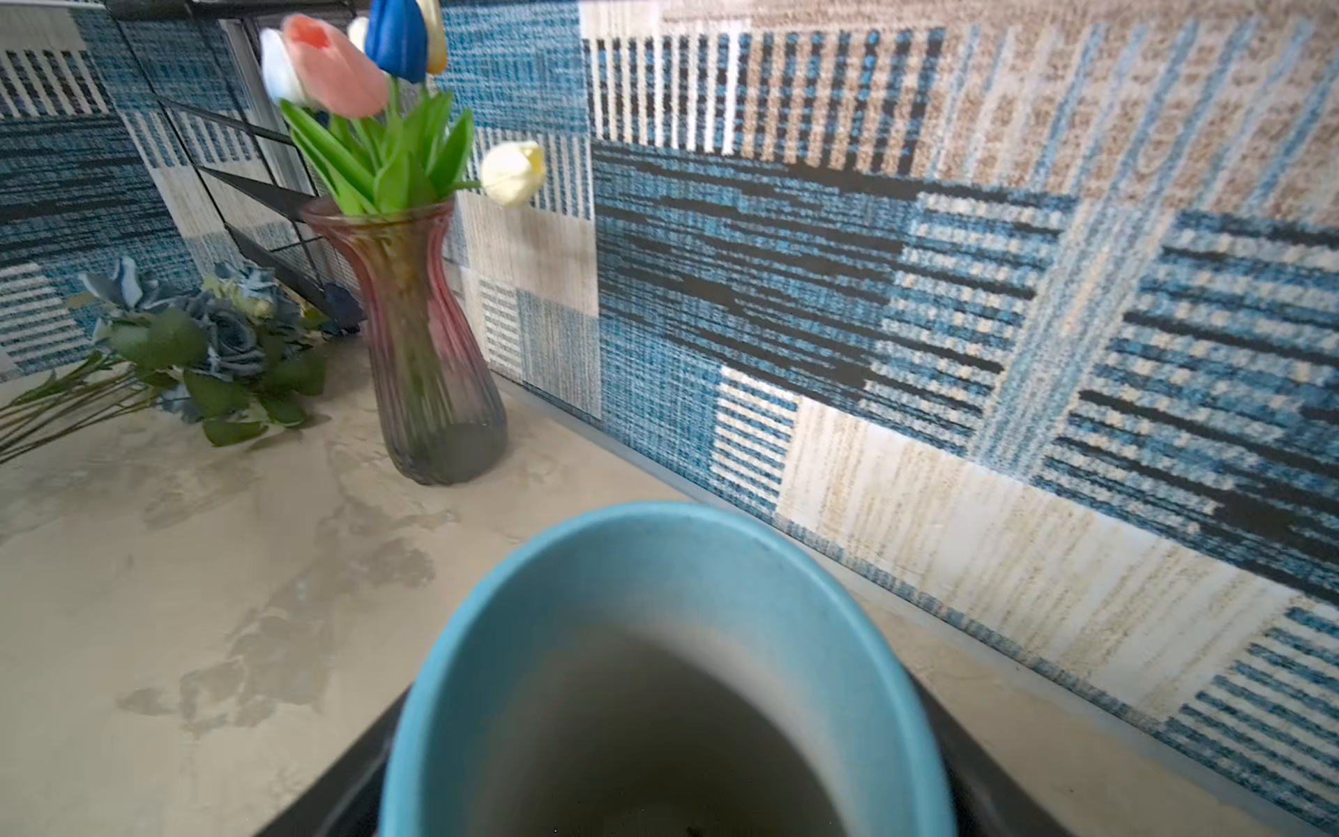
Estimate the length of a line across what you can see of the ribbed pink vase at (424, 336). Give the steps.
Real span ≈ 20.5 cm
Edge pixels: (381, 216), (474, 476)
Span in pixels = sqrt((474 - 381)^2 + (476 - 216)^2) = 276 px
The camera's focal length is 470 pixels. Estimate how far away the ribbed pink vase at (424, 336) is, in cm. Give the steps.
Depth = focal length * real span / span in pixels = 470 * 20.5 / 276 = 34.9 cm
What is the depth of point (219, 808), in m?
0.237
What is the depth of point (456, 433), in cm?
39.6
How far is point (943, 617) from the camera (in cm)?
34.6
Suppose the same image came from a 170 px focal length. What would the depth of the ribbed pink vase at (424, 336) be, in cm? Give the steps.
Depth = focal length * real span / span in pixels = 170 * 20.5 / 276 = 12.6 cm
